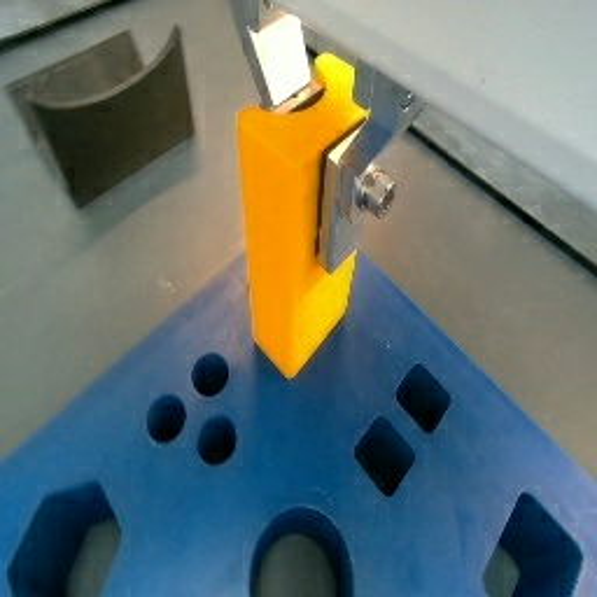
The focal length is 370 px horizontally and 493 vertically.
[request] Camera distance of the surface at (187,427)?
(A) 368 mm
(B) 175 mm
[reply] (B) 175 mm
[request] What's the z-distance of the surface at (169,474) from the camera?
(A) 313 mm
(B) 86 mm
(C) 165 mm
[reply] (C) 165 mm
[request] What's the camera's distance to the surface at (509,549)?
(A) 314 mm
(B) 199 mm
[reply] (B) 199 mm
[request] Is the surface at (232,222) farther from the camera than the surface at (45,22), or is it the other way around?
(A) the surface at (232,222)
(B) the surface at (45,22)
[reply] (B) the surface at (45,22)
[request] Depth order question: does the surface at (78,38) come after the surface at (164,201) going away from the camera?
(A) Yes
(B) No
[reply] (A) Yes
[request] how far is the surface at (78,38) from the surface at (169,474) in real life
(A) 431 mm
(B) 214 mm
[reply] (A) 431 mm
